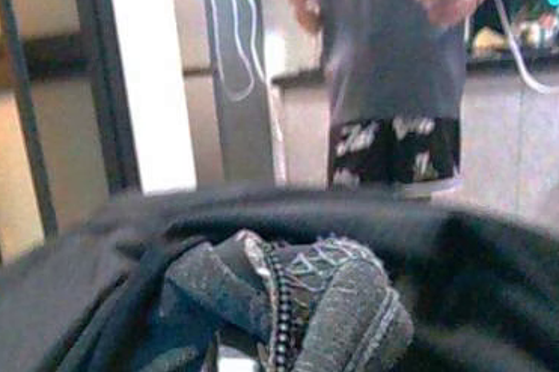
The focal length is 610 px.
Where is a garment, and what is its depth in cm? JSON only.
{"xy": [412, 154], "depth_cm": 125.0}
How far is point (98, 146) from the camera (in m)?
1.114
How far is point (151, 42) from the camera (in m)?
1.144
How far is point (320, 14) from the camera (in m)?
1.302
